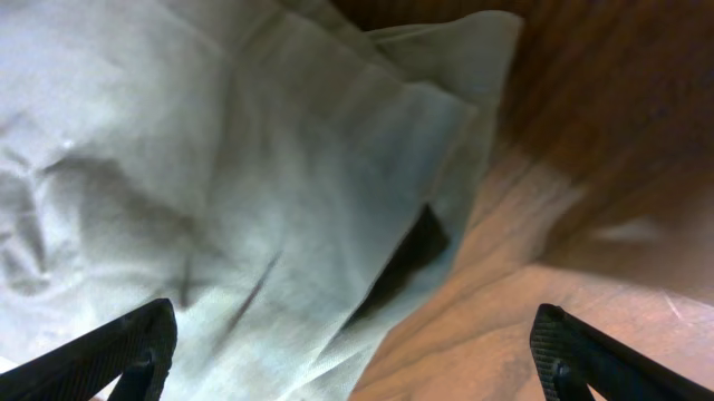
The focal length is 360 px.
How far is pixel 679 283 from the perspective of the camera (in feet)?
0.285

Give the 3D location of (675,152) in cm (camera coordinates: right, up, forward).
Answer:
(6.8, 1.0, 7.5)

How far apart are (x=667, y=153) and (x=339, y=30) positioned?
8.6 centimetres

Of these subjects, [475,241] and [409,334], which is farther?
[409,334]

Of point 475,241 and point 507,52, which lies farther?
point 475,241

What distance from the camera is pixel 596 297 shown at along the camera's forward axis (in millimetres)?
102

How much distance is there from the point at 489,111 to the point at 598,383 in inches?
2.53

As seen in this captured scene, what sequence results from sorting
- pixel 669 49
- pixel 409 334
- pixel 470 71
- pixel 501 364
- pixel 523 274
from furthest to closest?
pixel 409 334 > pixel 501 364 > pixel 523 274 > pixel 470 71 > pixel 669 49

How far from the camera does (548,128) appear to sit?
0.088m

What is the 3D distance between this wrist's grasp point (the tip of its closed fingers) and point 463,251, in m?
0.050

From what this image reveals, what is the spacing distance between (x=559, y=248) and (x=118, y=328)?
0.364ft

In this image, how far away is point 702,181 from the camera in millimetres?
75

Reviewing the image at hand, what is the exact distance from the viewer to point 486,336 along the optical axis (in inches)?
5.34

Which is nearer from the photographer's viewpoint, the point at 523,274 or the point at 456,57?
the point at 456,57

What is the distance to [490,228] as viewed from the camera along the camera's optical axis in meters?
0.112

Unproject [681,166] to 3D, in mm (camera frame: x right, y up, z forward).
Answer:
(69, 7, 76)

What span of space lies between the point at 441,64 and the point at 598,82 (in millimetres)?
36

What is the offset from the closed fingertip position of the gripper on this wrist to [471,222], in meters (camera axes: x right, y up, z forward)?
(0.037, 0.027, 0.020)

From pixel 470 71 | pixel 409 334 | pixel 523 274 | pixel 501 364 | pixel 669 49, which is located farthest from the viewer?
pixel 409 334

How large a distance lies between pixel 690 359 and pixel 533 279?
0.133 feet

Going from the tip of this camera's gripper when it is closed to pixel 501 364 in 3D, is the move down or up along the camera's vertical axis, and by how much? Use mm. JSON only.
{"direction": "down", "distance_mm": 29}

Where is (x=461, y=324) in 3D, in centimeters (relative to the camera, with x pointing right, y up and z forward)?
(4.2, -4.9, 14.1)

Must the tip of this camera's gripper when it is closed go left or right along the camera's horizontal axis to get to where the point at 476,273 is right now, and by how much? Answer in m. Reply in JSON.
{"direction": "right", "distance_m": 0.042}

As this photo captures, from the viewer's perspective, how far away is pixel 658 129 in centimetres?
7.5

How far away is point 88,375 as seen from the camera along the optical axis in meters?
0.065

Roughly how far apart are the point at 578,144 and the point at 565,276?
0.041 m

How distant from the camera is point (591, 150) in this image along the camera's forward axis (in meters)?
0.085
